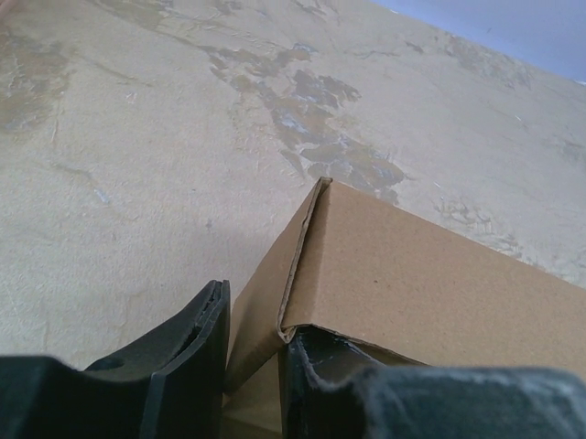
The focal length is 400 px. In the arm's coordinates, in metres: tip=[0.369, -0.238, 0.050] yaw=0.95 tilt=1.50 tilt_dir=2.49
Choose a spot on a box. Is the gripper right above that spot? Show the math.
Box: at (447, 265)
Spot straight below the gripper: (252, 289)
Offset right in the image ≈ 0.044 m
Offset up in the image ≈ -0.009 m, ignoring height (the point only appears above the landing spot because of the viewpoint)
Image right, in the arm's axes = (cos(yaw), sin(yaw)) = (cos(0.95), sin(0.95)) = (0.582, 0.813)
Image up, in the arm's axes = (-sin(yaw), cos(yaw)) = (-0.813, 0.582)
Move = offset right · image right + offset up · image up = 0.044 · (0.582, 0.813) + (-0.009) · (-0.813, 0.582) = (0.033, 0.031) m
New position = tip + move = (0.369, -0.238) + (0.033, 0.031) = (0.402, -0.207) m
Distance to move = √(0.033² + 0.031²) = 0.045 m
Lined up (within 0.02 m)? 0.045 ≥ 0.02, so no
